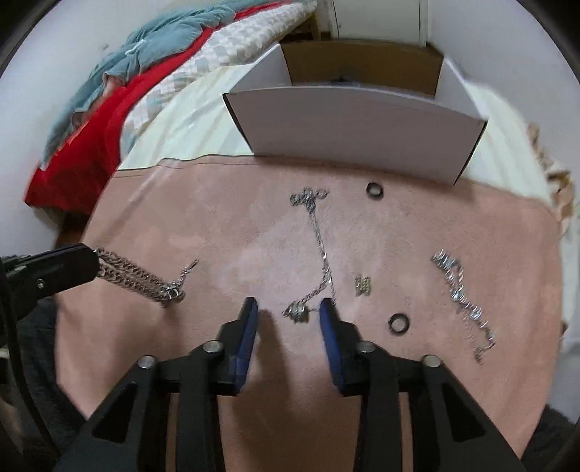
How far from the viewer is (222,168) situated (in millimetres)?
192

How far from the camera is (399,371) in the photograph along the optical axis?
0.212 ft

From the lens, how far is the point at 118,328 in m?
0.149

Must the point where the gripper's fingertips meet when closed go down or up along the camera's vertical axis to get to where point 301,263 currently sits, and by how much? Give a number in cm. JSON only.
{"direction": "up", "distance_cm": 2.6}

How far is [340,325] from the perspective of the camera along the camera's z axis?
9.4 centimetres

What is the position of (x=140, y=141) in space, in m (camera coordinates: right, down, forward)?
(-0.235, -0.167, 0.268)

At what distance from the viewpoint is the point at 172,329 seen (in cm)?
14.1

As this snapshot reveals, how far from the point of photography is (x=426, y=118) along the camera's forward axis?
10.1 cm

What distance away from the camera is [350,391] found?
0.209 feet

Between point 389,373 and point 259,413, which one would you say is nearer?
point 389,373

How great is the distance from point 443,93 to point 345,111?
127 mm

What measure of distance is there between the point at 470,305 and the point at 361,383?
10.3cm

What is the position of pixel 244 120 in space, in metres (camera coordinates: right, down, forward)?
(-0.034, -0.098, 0.152)

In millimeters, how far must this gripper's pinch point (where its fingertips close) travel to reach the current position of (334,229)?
59

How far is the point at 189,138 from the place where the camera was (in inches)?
8.94

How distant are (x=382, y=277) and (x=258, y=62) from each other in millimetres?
200

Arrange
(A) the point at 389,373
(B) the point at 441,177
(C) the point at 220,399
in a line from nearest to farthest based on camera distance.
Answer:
(A) the point at 389,373
(C) the point at 220,399
(B) the point at 441,177

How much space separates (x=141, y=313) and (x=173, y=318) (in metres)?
0.037

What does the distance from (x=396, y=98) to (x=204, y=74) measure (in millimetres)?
461

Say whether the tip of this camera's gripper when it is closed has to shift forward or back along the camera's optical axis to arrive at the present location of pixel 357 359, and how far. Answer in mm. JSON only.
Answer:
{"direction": "back", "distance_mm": 56}

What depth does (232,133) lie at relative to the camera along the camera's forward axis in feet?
0.694

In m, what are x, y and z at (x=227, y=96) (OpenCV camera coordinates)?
(-0.044, -0.109, 0.132)

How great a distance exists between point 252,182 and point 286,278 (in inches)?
3.38

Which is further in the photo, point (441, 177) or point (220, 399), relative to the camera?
point (441, 177)

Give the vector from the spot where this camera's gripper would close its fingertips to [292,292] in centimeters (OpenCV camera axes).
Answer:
(0.2, -0.8, 0.7)

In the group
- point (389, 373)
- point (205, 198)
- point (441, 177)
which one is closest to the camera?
point (389, 373)
